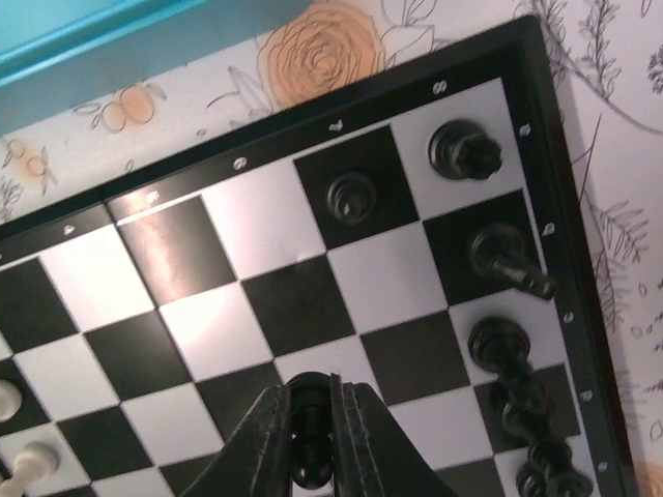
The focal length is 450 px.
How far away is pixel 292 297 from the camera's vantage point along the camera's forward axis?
0.151m

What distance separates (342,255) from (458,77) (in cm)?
6.3

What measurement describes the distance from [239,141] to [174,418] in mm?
109

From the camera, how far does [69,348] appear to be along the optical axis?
0.530 ft

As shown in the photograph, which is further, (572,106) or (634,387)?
(634,387)

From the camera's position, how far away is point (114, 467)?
0.581ft

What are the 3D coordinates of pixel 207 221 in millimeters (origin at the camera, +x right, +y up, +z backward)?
(-41, 9, -145)

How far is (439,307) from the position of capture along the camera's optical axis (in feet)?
0.492

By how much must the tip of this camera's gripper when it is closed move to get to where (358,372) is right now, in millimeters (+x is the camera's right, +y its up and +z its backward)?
(12, -9, -64)

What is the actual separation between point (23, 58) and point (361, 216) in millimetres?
91

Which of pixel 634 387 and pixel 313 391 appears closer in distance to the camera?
pixel 313 391

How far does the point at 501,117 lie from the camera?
0.430 ft

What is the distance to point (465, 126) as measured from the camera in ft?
0.421

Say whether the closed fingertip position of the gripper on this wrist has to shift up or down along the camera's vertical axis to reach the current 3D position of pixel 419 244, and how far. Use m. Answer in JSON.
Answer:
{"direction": "up", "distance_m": 0.036}

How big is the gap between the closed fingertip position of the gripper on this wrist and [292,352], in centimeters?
6.4

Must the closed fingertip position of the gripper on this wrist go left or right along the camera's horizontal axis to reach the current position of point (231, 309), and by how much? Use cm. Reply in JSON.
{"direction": "left", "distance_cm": 3.3}

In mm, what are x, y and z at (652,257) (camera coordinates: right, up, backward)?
(112, -3, -159)

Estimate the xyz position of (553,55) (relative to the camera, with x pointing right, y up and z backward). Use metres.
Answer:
(0.069, 0.060, -0.141)

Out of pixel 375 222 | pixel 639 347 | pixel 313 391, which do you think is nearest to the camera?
pixel 313 391

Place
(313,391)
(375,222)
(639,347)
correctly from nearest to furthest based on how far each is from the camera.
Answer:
(313,391)
(375,222)
(639,347)

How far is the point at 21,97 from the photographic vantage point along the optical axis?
11.4 centimetres

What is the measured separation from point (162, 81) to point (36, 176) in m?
0.061

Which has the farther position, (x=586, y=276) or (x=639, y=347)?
(x=639, y=347)

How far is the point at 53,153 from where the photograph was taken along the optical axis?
0.156 m

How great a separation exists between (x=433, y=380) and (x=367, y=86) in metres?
0.101

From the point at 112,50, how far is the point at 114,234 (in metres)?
0.065

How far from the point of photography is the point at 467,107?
5.14 inches
